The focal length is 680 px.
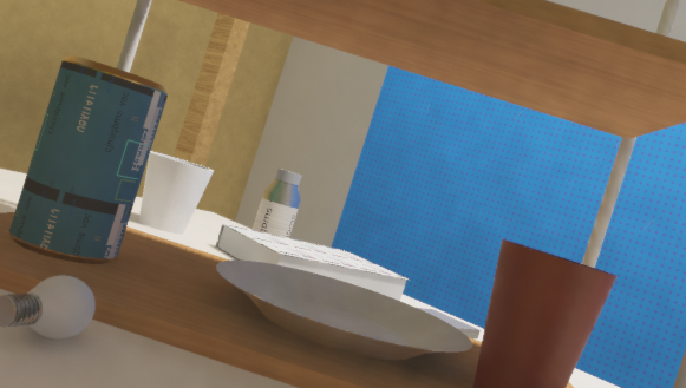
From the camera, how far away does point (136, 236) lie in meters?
0.591

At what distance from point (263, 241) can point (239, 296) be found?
0.712 ft

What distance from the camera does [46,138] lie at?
430 mm

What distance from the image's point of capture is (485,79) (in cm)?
52.8

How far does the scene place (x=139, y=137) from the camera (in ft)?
1.448

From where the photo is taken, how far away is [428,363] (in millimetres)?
447

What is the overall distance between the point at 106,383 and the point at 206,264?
27.1 cm

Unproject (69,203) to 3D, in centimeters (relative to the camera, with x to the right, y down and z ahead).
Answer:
(-16.5, 0.6, 42.5)

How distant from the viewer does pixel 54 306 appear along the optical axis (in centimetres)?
30.9

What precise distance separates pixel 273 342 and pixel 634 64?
0.826 ft

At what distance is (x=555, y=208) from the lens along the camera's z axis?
1.029 meters

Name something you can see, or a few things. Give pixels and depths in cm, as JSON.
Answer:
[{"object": "bulb", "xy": [49, 308], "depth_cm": 30.7}, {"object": "bottle", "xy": [279, 205], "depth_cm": 82.1}, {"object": "plate", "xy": [341, 313], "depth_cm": 50.8}, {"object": "cup", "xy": [171, 192], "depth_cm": 73.0}]

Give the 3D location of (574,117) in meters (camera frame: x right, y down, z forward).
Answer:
(0.194, -0.064, 0.561)

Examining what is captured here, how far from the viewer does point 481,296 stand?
1.082 m
